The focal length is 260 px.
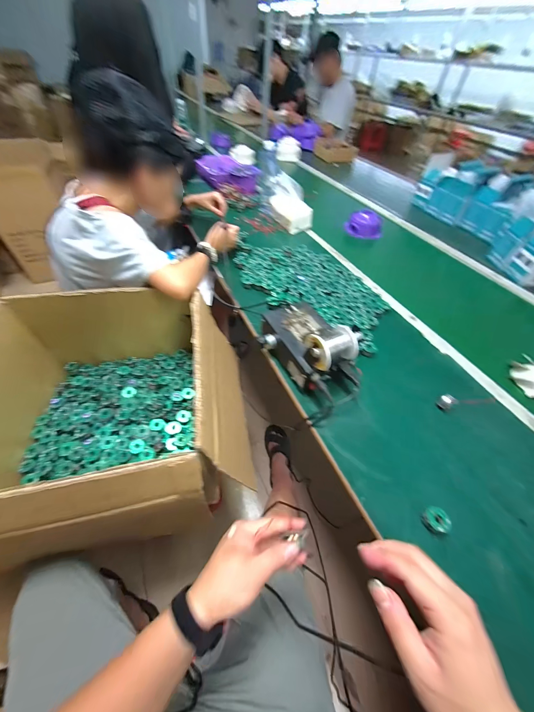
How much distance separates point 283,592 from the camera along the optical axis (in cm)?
55.2

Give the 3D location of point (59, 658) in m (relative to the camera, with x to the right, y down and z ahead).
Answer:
(-0.347, 0.506, 0.439)

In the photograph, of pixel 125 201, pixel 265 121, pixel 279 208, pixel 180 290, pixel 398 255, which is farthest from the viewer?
pixel 265 121

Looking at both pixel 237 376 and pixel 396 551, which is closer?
pixel 396 551

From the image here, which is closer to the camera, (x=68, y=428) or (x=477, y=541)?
(x=477, y=541)

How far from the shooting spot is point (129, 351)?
0.878m

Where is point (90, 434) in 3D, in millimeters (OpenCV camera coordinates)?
(-444, 198, 660)

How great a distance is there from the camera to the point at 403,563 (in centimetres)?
24.2

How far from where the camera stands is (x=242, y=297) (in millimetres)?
735

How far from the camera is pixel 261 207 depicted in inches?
43.80

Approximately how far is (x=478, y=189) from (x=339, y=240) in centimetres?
54.2

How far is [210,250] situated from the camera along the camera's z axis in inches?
29.67

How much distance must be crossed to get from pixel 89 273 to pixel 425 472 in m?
0.920

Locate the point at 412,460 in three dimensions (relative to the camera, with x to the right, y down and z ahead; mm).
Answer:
(263, 190, 477)

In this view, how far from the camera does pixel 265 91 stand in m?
1.874

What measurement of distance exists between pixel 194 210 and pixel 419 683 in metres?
1.326

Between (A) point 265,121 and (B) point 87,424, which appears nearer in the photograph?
(B) point 87,424

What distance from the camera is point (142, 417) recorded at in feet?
2.241

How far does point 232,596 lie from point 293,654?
0.302 m

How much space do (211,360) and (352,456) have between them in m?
0.370

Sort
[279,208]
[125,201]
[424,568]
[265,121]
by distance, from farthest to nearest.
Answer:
[265,121], [279,208], [125,201], [424,568]

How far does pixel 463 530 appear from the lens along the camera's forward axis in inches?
15.88

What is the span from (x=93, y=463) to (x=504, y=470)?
843 millimetres
